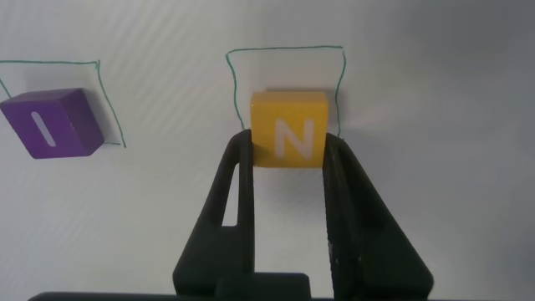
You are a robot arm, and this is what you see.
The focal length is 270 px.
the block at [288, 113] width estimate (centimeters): 3
